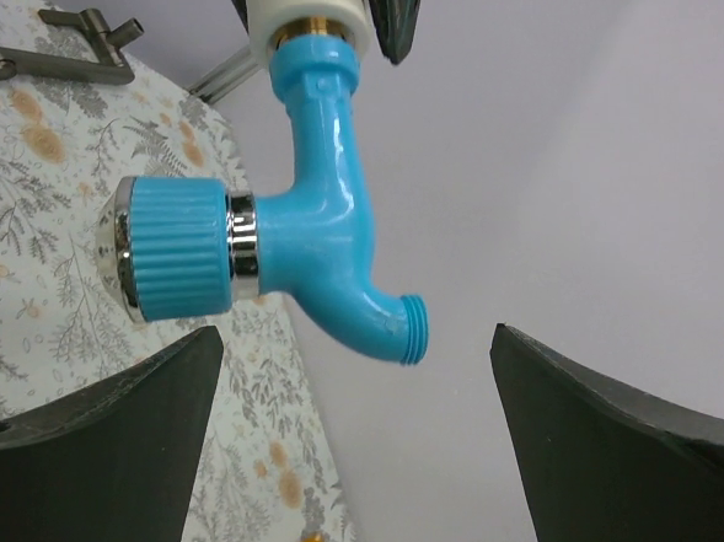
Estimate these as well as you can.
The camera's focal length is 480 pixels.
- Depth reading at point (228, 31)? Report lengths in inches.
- 29.6 inches.
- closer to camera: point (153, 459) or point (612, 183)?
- Point (153, 459).
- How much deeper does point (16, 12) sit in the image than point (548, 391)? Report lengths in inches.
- 15.4 inches.
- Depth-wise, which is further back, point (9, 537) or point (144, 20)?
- Point (144, 20).
